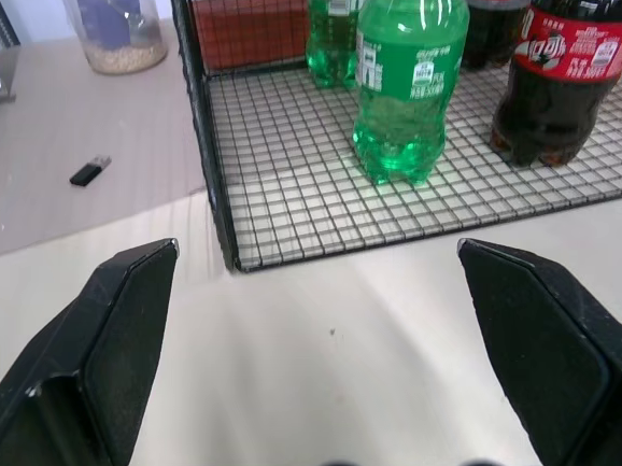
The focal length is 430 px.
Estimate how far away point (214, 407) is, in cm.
18.3
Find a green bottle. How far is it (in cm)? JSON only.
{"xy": [410, 75], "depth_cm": 23.5}
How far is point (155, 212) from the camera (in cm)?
28.0
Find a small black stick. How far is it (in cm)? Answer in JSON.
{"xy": [90, 170], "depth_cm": 31.7}
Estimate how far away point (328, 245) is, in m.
0.243
